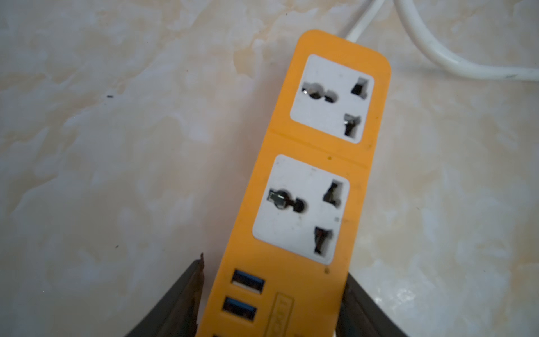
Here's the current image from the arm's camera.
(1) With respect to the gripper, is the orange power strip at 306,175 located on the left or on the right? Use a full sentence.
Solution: To line up with the orange power strip at 306,175, the gripper must shift right.
